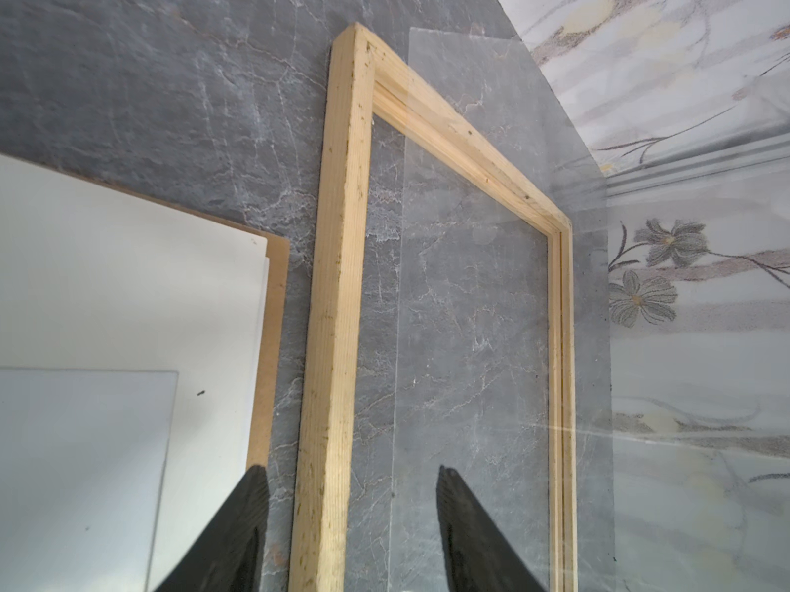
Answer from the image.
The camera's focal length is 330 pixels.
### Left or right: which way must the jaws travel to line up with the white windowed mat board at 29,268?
left

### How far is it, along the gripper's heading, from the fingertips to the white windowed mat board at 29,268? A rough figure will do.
approximately 2 centimeters

